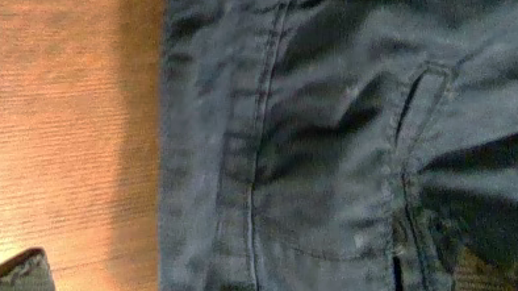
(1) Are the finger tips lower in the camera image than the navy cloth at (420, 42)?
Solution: Yes.
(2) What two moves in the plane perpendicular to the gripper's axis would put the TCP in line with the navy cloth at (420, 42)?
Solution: It's 65mm to the right and 25mm up.
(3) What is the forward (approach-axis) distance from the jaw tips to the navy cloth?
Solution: 95mm ahead.
